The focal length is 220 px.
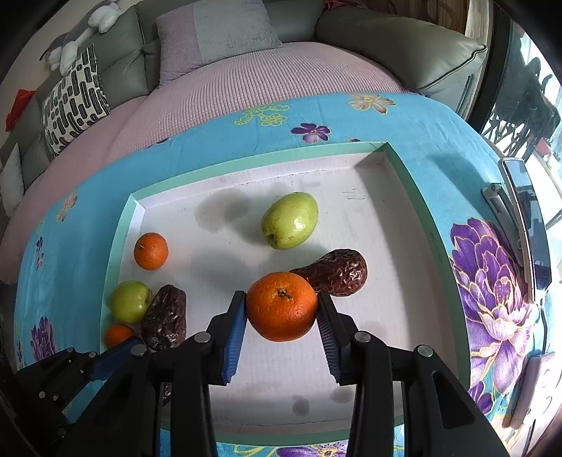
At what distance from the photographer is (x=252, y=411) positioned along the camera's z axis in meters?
0.123

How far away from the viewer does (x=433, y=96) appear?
0.312 m

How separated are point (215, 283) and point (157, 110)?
1.505ft

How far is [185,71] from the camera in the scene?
0.468m

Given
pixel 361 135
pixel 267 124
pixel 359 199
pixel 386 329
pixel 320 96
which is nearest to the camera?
pixel 386 329

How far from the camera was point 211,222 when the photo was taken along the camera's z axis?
0.201 m

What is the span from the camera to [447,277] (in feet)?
0.407

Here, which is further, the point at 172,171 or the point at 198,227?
the point at 172,171

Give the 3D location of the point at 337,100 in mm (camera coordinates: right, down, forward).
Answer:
(90, -222, 277)

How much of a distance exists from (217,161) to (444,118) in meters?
0.371

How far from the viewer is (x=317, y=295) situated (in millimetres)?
113

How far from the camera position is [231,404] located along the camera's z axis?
0.127 m

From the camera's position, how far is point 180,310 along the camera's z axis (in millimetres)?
148

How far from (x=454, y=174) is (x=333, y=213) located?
0.172 meters

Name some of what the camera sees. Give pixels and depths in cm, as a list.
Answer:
- orange (281, 306): 10.2 cm
- tray (119, 239): 18.6 cm
- wrinkled brown date (337, 272): 13.1 cm
- blue flowered cloth (403, 116): 24.5 cm
- pink-covered sofa (245, 81): 35.4 cm
- pale green fruit (291, 221): 14.8 cm

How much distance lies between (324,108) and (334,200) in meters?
0.174

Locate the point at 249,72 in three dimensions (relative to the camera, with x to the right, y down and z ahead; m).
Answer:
(-0.069, -0.382, 0.372)

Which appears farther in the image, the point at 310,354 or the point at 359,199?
the point at 359,199
